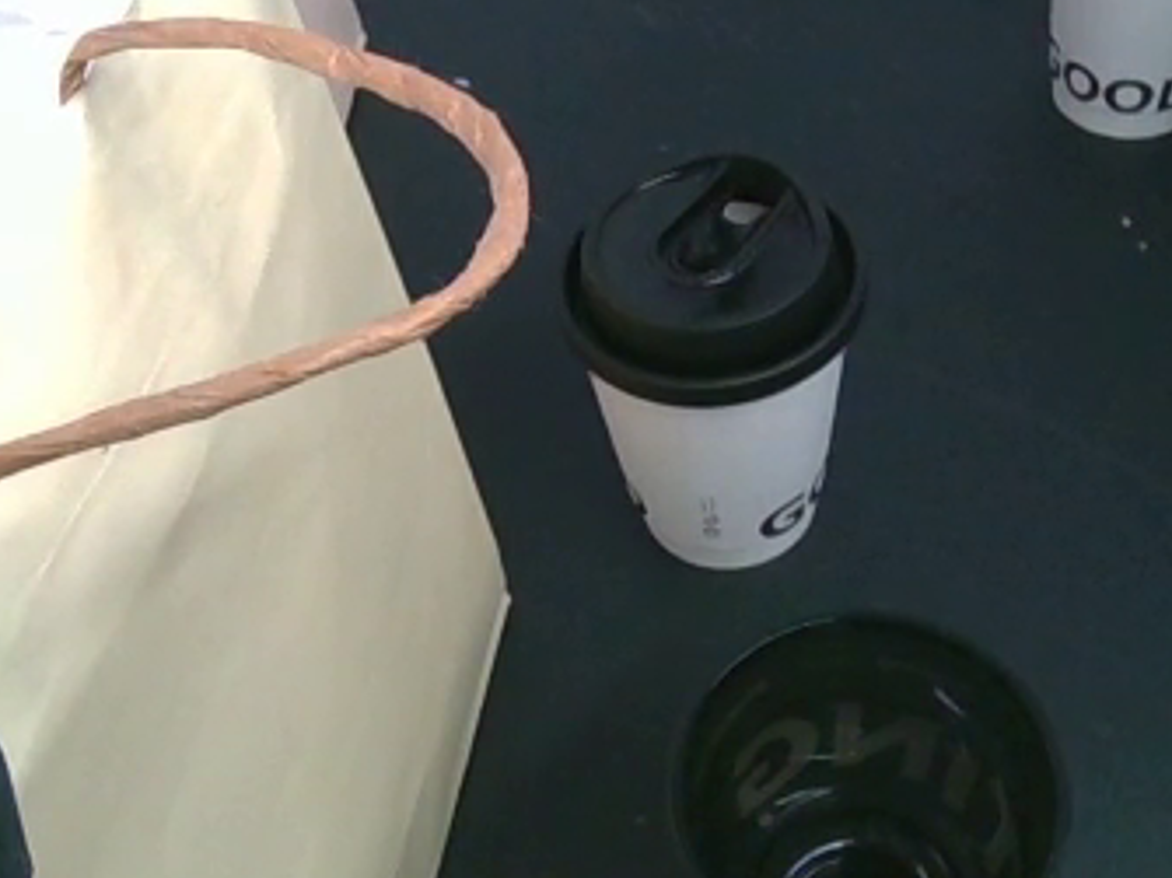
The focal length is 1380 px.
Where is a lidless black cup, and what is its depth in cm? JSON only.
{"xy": [869, 792], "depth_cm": 37.7}
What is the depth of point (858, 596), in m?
0.444
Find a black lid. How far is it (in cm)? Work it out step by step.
Pixel: (715, 288)
Opposite edges: (571, 331), (850, 239)
Apparent span = √((850 - 571)² + (331 - 239)²) = 294 px
Physical span ≈ 8.3 cm
Distance = focal length × physical span / apparent span = 1380 × 8.3 / 294 = 39.0 cm
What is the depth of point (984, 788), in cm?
34.1
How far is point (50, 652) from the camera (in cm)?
20.0
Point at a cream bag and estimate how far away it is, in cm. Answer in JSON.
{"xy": [22, 267], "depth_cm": 19.3}
